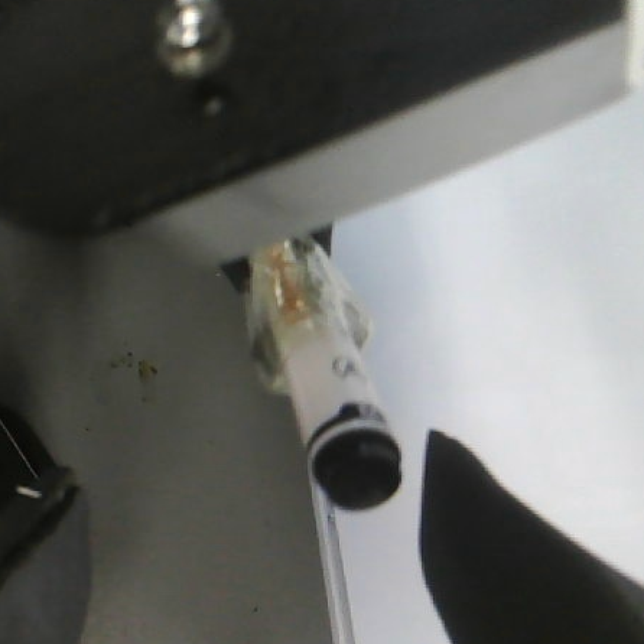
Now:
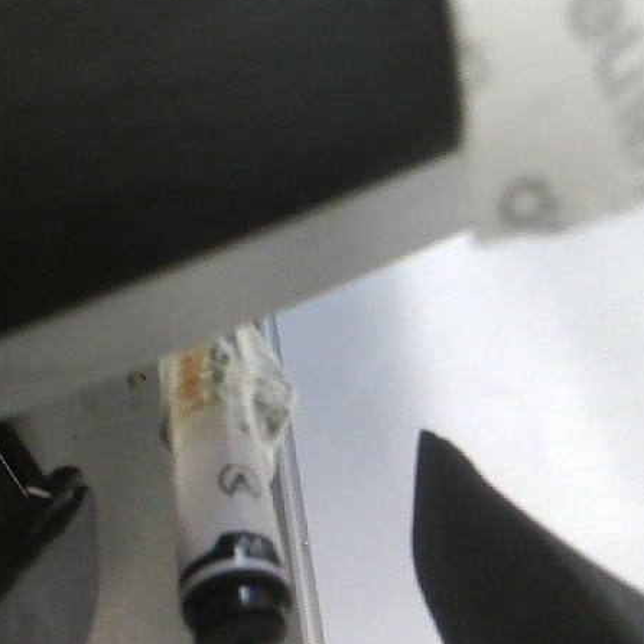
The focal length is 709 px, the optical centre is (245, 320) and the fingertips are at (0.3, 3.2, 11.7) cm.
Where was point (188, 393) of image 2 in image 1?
[291, 307]
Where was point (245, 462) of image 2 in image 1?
[350, 356]
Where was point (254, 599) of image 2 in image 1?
[372, 452]
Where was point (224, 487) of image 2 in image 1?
[338, 372]
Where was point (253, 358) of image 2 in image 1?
[338, 286]
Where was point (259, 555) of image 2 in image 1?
[373, 418]
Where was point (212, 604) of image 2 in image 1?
[340, 454]
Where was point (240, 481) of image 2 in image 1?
[349, 368]
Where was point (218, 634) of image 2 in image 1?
[346, 478]
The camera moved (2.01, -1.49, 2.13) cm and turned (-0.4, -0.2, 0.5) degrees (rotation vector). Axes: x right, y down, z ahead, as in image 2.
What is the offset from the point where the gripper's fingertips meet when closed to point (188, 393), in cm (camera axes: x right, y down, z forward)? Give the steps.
Match in image 1: (291, 307)
Lens distortion: small
With the camera's turn undone = (291, 307) rotated by (0.4, 0.2, -0.5) degrees = (293, 302)
Disparity in x = 293 - 188 = 105 px
Pixels from centre = 293 - 245 = 48 px
Depth = (focal length * move right - pixels from centre * move ahead) / disparity = (709 * 2.01 - 48 * 2.13) / 105 = (1425.09 - 102.24) / 105 = 1322.85 / 105 = 12.6 cm
Right of the camera = (x - centre x) * depth / focal length = (188 - 245) * 12.6 / 709 = -1.0 cm
Down from the camera = (y - centre y) * depth / focal length = (393 - 320) * 12.6 / 709 = 1.3 cm
From the fingertips = (right, down, depth) - fingertips = (-1.0, 1.3, 12.6) - (0.3, 3.2, 11.7) = (-1.3, -1.9, 0.9) cm
Between the fingers? no
